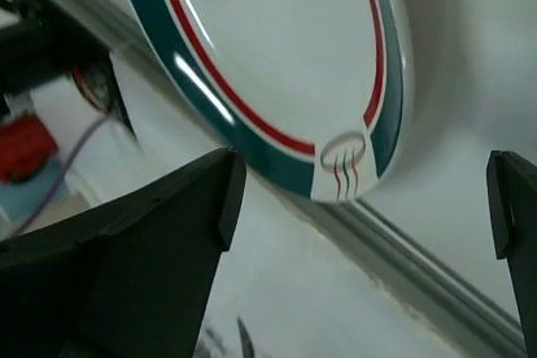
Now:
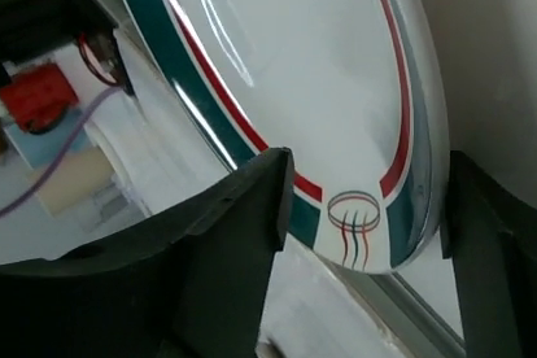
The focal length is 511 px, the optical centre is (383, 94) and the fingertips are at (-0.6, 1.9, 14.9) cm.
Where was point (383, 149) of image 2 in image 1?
[364, 90]
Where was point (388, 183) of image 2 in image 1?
[369, 114]
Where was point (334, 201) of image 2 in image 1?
[325, 151]
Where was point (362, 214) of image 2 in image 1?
[350, 151]
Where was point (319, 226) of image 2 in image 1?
[314, 177]
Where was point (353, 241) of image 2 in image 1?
[344, 177]
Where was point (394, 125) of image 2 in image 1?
[371, 65]
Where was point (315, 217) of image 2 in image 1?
[310, 171]
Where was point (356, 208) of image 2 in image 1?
[344, 148]
